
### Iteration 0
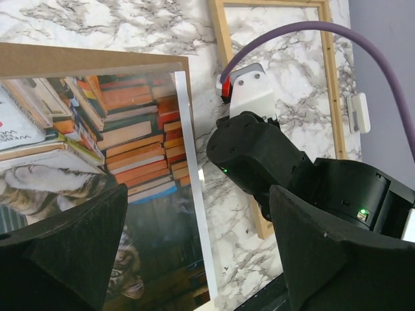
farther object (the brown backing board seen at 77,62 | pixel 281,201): the brown backing board seen at 77,62
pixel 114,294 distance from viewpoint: 35.9 centimetres
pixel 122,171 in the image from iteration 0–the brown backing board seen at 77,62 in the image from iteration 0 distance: 15.2 centimetres
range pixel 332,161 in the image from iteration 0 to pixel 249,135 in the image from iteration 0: 8.6 centimetres

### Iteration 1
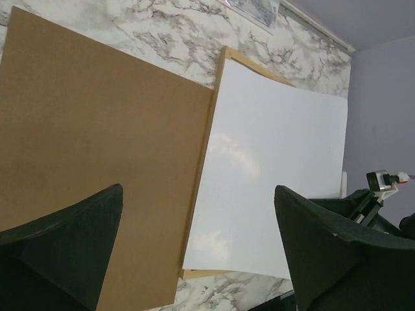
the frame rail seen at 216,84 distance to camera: 47.8 centimetres
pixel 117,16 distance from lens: 36.4 centimetres
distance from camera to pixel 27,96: 30.8 centimetres
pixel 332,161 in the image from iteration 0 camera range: 23.8 centimetres
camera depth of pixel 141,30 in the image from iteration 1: 38.7 centimetres
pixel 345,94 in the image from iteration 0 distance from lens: 65.7 centimetres
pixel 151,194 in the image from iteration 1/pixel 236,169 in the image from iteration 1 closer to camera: pixel 151,194 in the image from iteration 1
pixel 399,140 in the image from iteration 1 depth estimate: 72.8 centimetres
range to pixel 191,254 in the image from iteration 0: 42.5 centimetres
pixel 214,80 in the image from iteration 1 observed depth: 48.1 centimetres
